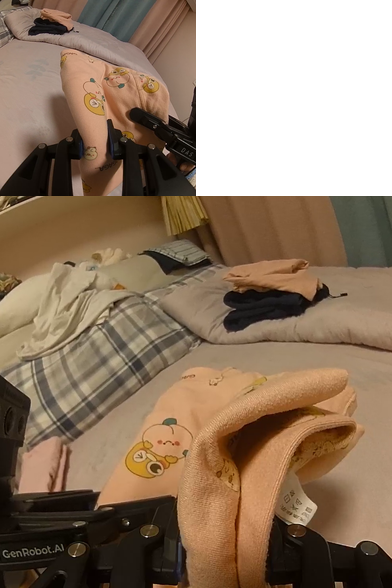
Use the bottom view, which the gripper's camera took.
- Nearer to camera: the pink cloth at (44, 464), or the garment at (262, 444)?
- The garment
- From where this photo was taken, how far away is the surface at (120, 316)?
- 79.0 cm
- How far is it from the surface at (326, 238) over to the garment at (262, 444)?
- 134.8 cm
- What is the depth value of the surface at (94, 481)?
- 44.6 cm
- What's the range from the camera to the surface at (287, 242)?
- 110.1 cm
